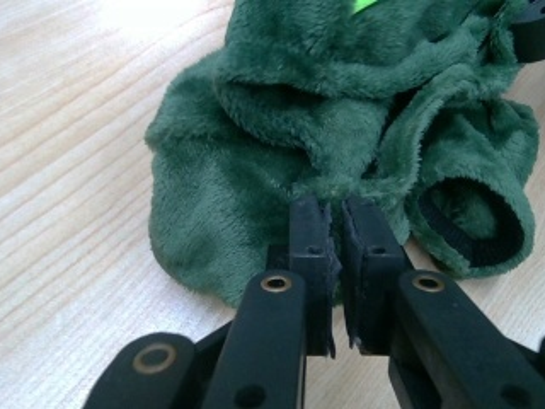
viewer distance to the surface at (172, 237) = 12.1 cm
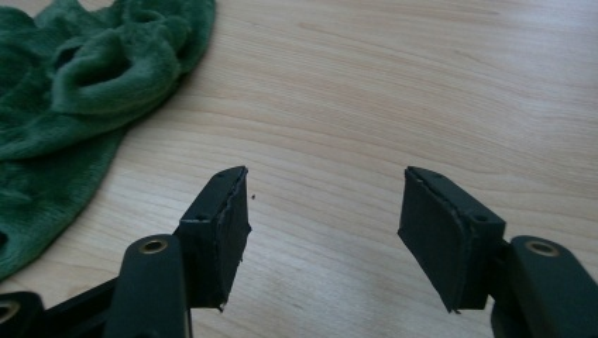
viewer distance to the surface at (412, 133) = 17.2 cm
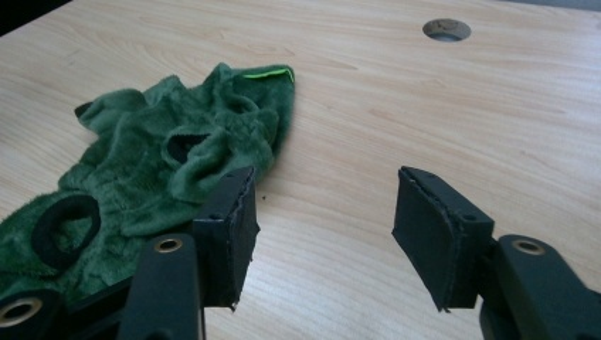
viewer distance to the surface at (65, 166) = 26.0 cm
